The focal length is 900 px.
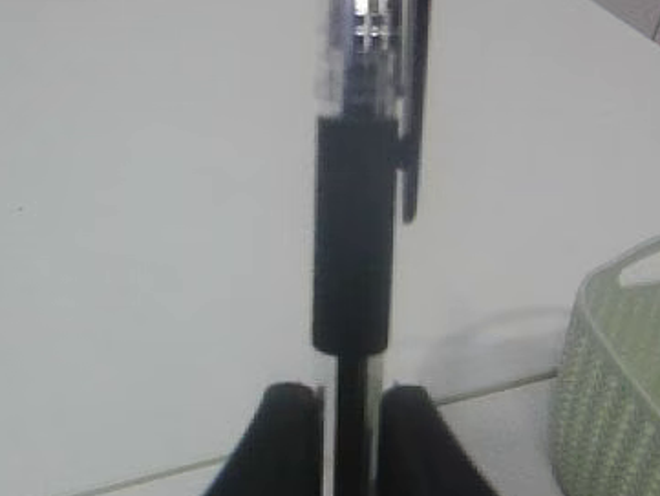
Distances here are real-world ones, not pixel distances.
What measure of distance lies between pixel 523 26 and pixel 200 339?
0.50 meters

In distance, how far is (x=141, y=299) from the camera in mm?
456

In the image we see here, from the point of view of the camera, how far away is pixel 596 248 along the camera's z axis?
54.8cm

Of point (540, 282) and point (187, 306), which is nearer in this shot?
point (187, 306)

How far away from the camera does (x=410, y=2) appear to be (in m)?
0.11

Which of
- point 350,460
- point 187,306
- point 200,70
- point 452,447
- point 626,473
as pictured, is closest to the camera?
point 452,447

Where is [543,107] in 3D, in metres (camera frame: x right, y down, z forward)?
(0.164, -0.108, 0.686)

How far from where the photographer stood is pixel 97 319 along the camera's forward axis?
0.44 metres

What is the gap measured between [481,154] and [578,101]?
0.13 metres

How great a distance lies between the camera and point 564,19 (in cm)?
83.5

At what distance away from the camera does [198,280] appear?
472mm

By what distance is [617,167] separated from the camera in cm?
62.9

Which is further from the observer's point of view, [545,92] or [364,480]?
[545,92]

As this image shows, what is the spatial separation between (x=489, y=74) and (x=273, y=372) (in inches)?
15.12

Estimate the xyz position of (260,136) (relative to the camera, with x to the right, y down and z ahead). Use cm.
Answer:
(-4.6, -7.4, 59.4)

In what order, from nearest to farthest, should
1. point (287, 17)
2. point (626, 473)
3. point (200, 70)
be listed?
point (626, 473)
point (200, 70)
point (287, 17)

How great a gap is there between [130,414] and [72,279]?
0.10m

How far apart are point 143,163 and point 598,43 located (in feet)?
1.49

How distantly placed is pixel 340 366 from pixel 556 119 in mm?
591

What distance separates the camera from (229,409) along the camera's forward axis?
40.8 centimetres

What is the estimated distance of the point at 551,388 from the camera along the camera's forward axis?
17.56 inches

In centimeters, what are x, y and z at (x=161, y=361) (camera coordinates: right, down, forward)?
(-7.9, 5.3, 42.5)

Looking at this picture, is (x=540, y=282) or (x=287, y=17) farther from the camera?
(x=287, y=17)
